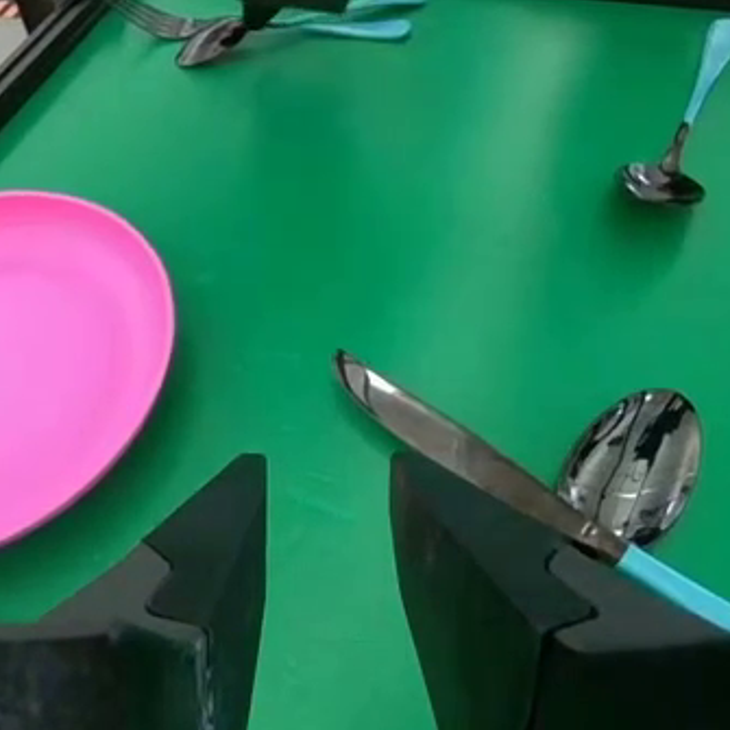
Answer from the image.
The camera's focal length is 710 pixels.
Would it be a mistake to describe the blue-handled spoon at 630,454 as being to the right of the knife at 463,449 in this photo?
=> no
Suppose the picture is rotated 360 degrees. Which side of the gripper would the knife at 463,449 then be on, left or right?
=> right
Is the statement 'the blue-handled spoon at 630,454 is to the left of the gripper, as the camera sees it' true or false?
=> false
